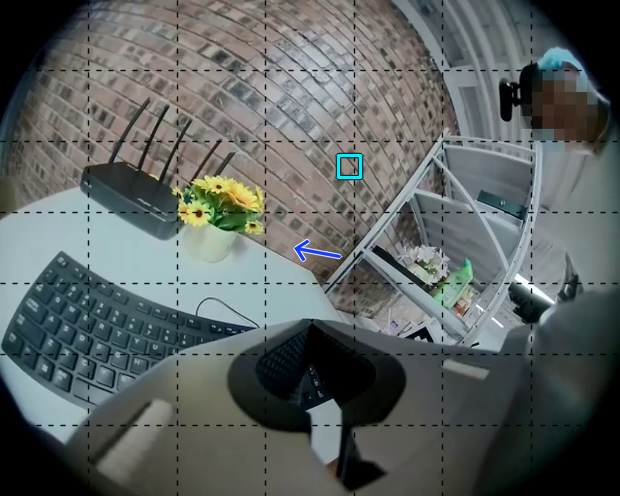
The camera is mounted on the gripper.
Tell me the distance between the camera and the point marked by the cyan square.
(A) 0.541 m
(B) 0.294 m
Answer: A
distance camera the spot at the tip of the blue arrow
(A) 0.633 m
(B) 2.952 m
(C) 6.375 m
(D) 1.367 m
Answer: A
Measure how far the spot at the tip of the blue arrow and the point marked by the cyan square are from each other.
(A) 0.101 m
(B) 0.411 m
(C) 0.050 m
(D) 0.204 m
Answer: B
